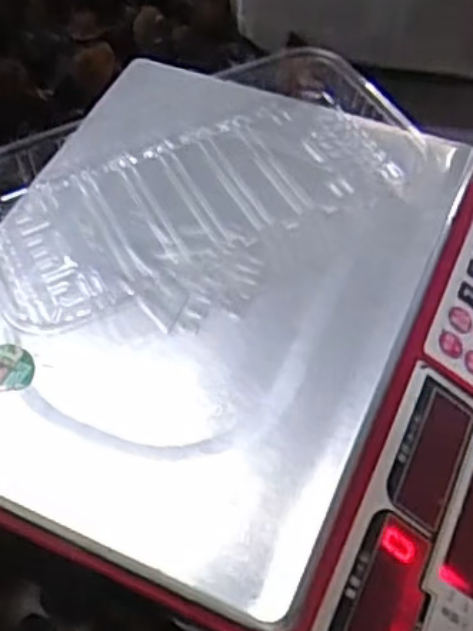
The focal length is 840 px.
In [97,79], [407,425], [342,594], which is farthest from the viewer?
[97,79]

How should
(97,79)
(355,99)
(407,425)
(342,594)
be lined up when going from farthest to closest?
(97,79) → (355,99) → (407,425) → (342,594)

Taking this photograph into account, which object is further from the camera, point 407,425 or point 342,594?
point 407,425

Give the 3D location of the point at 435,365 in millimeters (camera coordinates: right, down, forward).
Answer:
(100, 25, 439)

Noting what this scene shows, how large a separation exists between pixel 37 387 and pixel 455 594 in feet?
0.694

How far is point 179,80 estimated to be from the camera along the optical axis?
0.516 m

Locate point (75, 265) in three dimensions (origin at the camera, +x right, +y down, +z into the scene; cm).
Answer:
(-8.4, -2.6, 42.7)

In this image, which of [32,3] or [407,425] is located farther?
[32,3]

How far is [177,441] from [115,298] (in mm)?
82

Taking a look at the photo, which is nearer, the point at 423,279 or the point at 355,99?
the point at 423,279

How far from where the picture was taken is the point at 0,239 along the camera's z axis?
435mm

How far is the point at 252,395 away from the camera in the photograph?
386 mm

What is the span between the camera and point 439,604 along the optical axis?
0.388 meters

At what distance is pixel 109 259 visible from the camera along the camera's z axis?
16.99 inches

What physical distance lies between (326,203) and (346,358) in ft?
0.328

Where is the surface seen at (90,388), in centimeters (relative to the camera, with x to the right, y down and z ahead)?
(-6.8, 3.4, 38.8)

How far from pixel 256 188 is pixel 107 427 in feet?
0.535

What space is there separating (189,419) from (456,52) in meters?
0.431

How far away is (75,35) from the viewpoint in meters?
0.673

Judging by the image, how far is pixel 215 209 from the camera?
45.4cm

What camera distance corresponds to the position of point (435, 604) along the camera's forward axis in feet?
1.272

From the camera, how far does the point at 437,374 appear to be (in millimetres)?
439

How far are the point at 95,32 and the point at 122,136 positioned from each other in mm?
233
